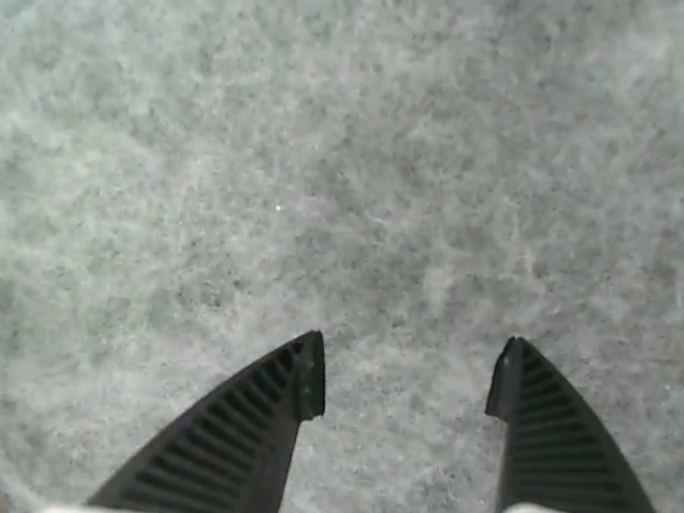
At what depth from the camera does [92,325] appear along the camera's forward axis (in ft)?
0.479

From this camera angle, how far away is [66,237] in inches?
5.70

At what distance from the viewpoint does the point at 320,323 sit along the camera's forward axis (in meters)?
0.139

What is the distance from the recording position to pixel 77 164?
0.468 feet

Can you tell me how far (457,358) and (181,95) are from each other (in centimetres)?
9.5

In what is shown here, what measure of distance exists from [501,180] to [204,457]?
89mm

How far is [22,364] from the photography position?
14.9cm

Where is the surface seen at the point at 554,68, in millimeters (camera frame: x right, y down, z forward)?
(50, -44, 127)

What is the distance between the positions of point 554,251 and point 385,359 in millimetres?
49

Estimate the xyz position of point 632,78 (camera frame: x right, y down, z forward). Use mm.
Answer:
(67, -41, 125)

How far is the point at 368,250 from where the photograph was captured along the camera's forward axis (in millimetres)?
135

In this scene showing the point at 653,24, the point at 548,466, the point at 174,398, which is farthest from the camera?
the point at 174,398

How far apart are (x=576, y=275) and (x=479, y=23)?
0.210ft

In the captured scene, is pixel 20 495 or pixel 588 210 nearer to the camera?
pixel 588 210

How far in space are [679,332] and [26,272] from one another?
165mm

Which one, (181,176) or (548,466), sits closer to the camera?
(548,466)

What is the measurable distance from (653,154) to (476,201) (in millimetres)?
42

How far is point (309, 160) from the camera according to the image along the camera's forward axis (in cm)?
13.6

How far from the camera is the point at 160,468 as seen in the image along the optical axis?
85 millimetres

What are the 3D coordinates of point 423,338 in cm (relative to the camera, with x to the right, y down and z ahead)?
(2.0, 2.1, 13.6)

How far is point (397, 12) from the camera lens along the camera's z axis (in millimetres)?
130

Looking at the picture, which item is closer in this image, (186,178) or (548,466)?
(548,466)

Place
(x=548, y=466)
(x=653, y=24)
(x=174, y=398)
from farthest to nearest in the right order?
(x=174, y=398) > (x=653, y=24) > (x=548, y=466)
